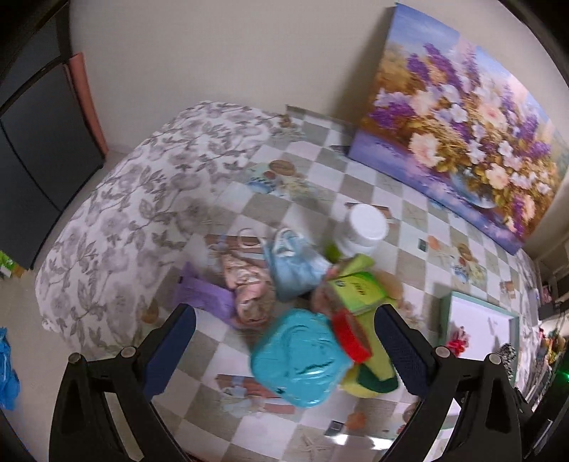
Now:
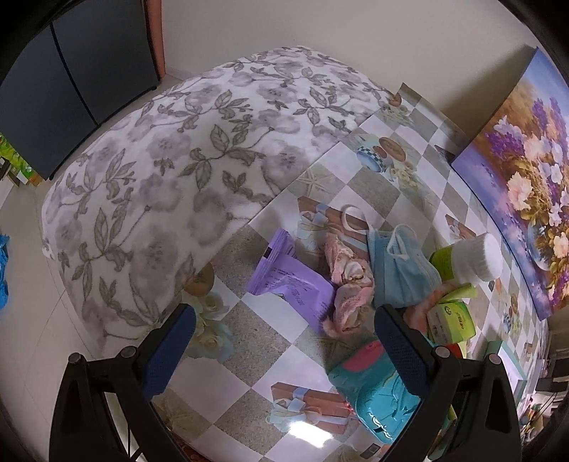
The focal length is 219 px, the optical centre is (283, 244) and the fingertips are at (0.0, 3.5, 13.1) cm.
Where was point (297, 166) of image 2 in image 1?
[200, 213]
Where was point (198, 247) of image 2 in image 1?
[145, 290]
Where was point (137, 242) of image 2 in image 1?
[108, 297]
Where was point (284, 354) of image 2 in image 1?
[217, 351]
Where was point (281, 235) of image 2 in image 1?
[186, 265]
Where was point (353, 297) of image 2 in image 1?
[240, 294]
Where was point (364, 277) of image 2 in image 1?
[250, 278]
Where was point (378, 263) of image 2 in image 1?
[273, 265]
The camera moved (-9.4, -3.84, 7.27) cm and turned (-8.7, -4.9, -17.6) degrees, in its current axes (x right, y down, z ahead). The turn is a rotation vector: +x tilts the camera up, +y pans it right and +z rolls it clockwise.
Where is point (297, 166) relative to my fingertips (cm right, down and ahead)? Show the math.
In image 1: (200, 213)
Lens distortion: too large to triangulate
Depth: about 25.8 cm
Right of the camera: about 1.7 cm
Down from the camera: about -9.7 cm
Offset = (right, down, depth) - fingertips = (1.7, -9.7, 25.8) - (0.0, 3.5, 13.1) = (1.7, -13.2, 12.7) cm
Between the fingers? no
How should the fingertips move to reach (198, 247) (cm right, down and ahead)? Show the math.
In image 1: (145, 290)
Lens distortion: too large to triangulate
Depth: about 21.2 cm
Right of the camera: about -8.7 cm
Down from the camera: about 0.3 cm
Offset = (right, down, depth) - fingertips = (-8.7, 0.3, 21.2) - (0.0, 3.5, 13.1) = (-8.7, -3.2, 8.1) cm
Between the fingers? no
